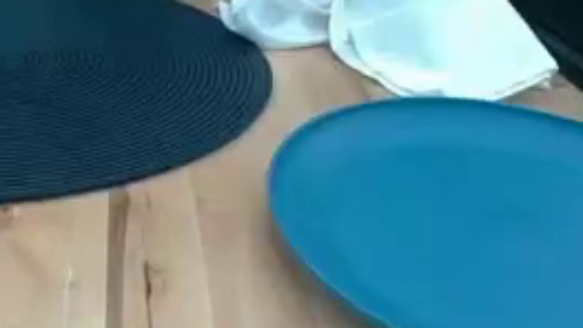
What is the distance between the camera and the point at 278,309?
0.304 m

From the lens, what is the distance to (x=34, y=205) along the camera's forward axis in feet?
1.156

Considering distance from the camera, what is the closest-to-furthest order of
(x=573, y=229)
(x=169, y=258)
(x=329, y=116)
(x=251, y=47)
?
(x=169, y=258) → (x=573, y=229) → (x=329, y=116) → (x=251, y=47)

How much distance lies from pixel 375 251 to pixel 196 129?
0.492 ft

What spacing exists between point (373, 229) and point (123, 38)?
0.292 metres

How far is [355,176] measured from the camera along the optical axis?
40.7 centimetres

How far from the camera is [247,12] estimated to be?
600 mm

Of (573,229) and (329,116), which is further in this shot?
(329,116)

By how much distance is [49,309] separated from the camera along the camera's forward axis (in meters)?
0.286

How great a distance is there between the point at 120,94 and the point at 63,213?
0.472 ft

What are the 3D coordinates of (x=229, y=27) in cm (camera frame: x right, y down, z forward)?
(-5.1, -10.8, 59.8)

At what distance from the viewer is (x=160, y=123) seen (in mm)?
444

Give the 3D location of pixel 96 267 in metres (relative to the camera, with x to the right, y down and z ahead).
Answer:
(-0.087, 0.046, 0.314)

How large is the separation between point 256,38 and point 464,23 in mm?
166

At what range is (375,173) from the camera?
1.358ft

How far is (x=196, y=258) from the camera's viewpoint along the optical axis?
32.9 cm

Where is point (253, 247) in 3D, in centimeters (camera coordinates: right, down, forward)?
(-1.8, 4.0, 34.2)

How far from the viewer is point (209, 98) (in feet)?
1.581

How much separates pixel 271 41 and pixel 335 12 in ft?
0.210

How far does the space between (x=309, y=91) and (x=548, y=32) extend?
0.260m

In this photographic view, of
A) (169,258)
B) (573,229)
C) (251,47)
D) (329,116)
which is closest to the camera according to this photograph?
(169,258)
